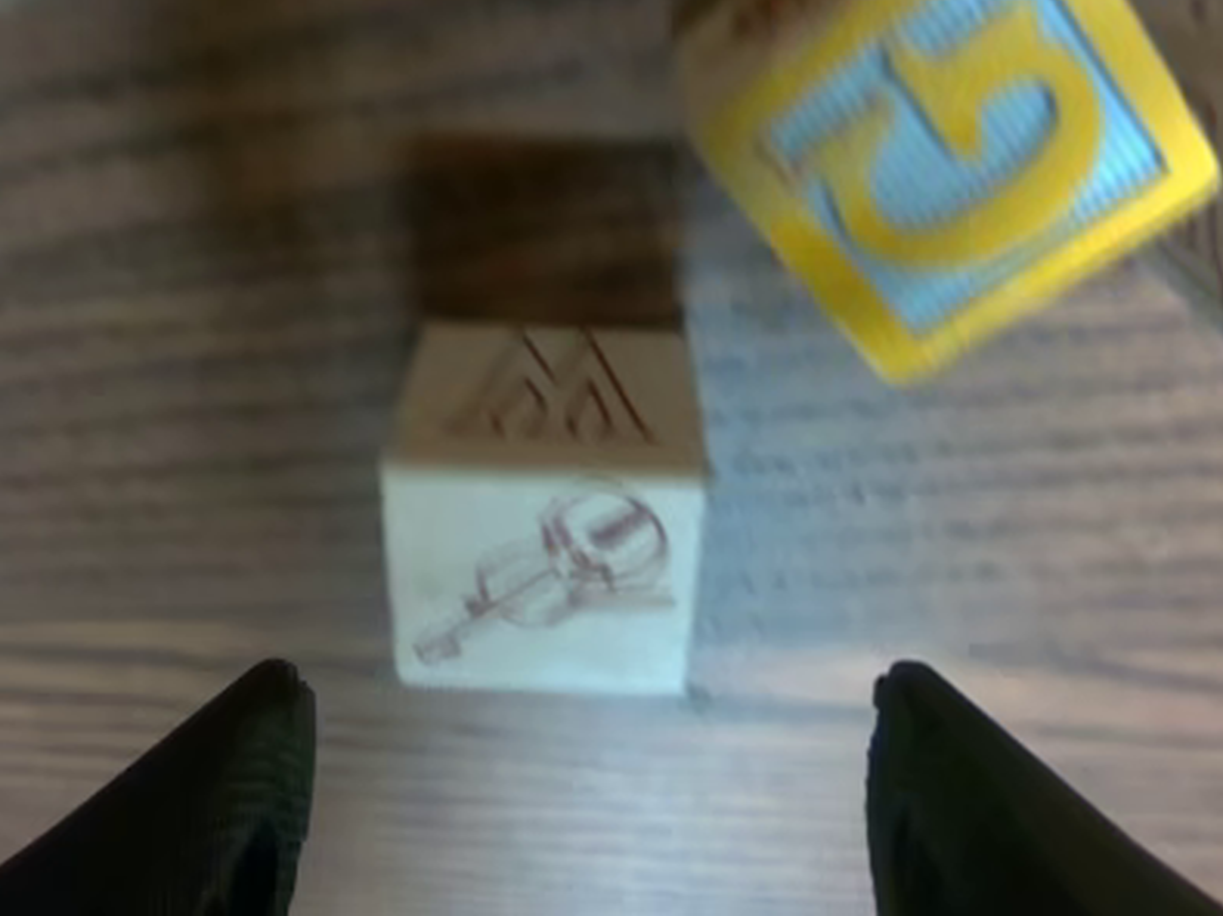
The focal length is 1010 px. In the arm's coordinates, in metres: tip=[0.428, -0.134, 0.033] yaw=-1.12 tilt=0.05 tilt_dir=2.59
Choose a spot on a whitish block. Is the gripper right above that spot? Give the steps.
Whitish block: at (543, 471)
Spot straight below the gripper: (569, 657)
Offset right in the picture ≈ -0.003 m
Offset up in the picture ≈ 0.022 m
Picture right, in the arm's axes = (cos(yaw), sin(yaw)) = (cos(-1.12), sin(-1.12)) = (0.436, -0.900)
Picture up, in the arm's axes = (-sin(yaw), cos(yaw)) = (0.900, 0.436)
Move = offset right · picture right + offset up · picture up = -0.003 · (0.436, -0.900) + 0.022 · (0.900, 0.436) = (0.018, 0.012) m
Goal = tip + move = (0.428, -0.134) + (0.018, 0.012) = (0.446, -0.122) m
Length of the move = √(0.018² + 0.012²) = 0.022 m
Lined up (within 0.02 m)? 0.022 ≥ 0.02, so no
